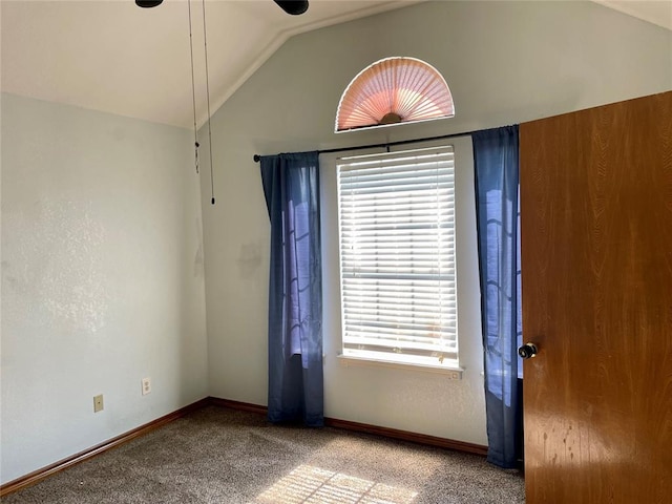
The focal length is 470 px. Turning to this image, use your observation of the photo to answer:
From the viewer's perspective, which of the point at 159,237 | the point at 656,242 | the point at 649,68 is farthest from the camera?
the point at 159,237

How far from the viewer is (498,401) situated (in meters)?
2.65

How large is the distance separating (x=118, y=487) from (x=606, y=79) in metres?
3.41

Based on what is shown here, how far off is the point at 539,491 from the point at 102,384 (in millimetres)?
2594

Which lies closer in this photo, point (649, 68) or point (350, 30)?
point (649, 68)

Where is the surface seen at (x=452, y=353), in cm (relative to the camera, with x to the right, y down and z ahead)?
(72, 63, 289)

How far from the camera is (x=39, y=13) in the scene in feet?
7.45

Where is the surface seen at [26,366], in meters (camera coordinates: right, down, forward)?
(-1.73, 0.64, 2.62)

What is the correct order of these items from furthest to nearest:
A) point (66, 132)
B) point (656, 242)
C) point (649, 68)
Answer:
point (66, 132) → point (649, 68) → point (656, 242)

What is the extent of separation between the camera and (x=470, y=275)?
280cm

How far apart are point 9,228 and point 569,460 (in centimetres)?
299

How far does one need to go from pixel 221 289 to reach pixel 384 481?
6.26 feet

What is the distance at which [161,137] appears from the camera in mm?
3426

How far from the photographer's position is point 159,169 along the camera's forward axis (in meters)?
3.41

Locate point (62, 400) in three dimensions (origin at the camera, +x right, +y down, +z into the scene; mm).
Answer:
(-1631, 886, 2789)

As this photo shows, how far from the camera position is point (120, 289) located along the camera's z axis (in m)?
3.14

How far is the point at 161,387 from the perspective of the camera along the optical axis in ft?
11.2

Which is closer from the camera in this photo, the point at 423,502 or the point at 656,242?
the point at 656,242

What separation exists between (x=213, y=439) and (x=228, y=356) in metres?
0.72

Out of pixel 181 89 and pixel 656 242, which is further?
pixel 181 89

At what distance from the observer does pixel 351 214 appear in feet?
10.3

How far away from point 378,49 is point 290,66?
0.68 metres

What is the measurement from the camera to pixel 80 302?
2.89m
